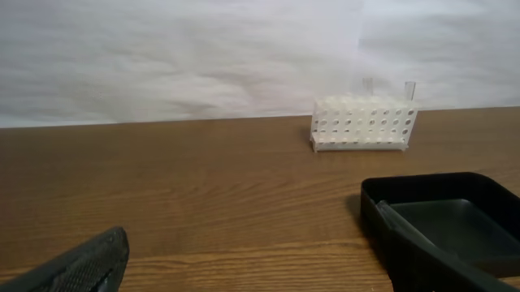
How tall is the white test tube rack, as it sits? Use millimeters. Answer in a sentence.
It's 90 millimeters tall.
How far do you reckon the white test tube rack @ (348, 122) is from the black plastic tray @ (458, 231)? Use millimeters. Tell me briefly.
Best guess: 228 millimeters.
